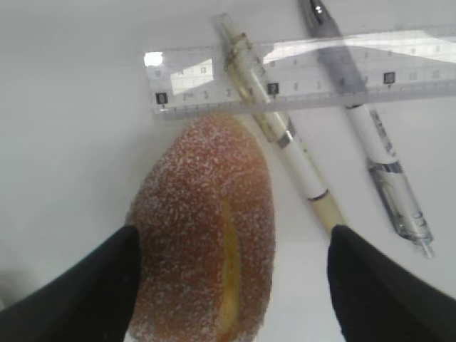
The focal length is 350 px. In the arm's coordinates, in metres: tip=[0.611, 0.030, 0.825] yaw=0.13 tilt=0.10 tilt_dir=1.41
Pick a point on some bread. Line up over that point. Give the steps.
Bread: pixel (207, 236)
Spot straight below the gripper: (235, 251)
Offset right in the image ≈ -0.010 m
Offset up in the image ≈ 0.009 m
Image right, in the arm's axes = (cos(yaw), sin(yaw)) = (cos(0.13), sin(0.13)) = (0.992, 0.130)
Image up, in the arm's axes = (-sin(yaw), cos(yaw)) = (-0.130, 0.992)
Move = offset right * image right + offset up * image up = -0.010 * (0.992, 0.130) + 0.009 * (-0.130, 0.992) = (-0.011, 0.008) m
Goal = tip + move = (0.611, 0.030) + (-0.011, 0.008) = (0.600, 0.038) m
Distance to move = sqrt((-0.011)^2 + 0.008^2) = 0.014 m
Lined up before moving (within 0.02 m)? 0.014 < 0.02, so yes
